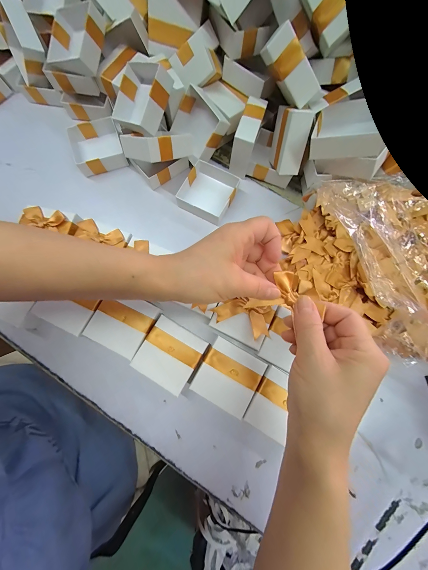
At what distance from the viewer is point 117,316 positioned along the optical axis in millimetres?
259

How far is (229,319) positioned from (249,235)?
0.399ft

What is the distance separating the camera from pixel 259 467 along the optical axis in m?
0.25

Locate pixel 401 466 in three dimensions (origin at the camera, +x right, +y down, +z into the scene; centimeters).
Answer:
(22.8, 22.0, 25.1)

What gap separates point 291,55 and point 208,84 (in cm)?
13.1

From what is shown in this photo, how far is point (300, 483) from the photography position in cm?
14.1

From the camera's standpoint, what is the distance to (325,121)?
27.2cm

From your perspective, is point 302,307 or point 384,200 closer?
point 302,307

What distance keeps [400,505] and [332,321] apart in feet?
0.88

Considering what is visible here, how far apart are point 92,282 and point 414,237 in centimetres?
35.6

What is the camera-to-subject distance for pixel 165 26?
277 millimetres

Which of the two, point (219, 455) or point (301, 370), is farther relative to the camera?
point (219, 455)

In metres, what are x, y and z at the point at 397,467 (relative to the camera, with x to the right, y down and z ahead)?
(0.222, 0.221, 0.251)

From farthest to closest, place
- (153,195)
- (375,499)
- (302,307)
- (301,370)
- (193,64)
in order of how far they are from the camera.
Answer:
(153,195)
(193,64)
(375,499)
(302,307)
(301,370)

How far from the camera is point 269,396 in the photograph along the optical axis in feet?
0.80

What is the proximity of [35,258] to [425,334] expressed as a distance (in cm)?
40.1

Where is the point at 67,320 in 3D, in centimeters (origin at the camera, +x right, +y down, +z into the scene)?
(-18.0, 4.3, 25.5)

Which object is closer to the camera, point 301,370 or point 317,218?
point 301,370

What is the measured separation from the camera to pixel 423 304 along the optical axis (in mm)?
251

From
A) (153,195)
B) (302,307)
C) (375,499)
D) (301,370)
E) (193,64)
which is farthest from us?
(153,195)

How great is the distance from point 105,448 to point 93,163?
0.41 meters

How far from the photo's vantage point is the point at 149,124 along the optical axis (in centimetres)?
27.4

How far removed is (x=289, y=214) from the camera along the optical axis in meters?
0.32
